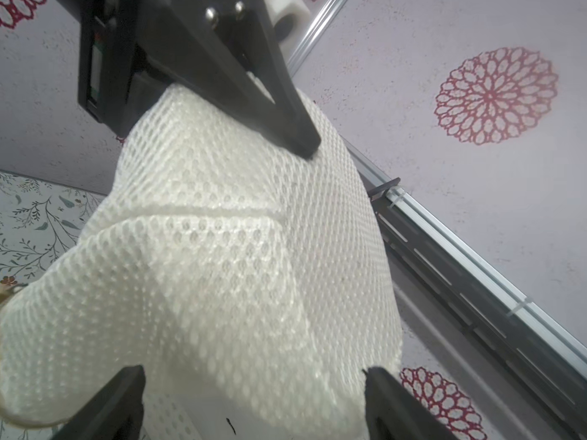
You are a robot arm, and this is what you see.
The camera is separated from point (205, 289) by 83 mm.
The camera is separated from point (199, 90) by 106 mm.
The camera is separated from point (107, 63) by 108 mm.
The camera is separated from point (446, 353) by 558 mm.
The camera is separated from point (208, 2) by 107 mm.
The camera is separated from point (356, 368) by 110 mm.
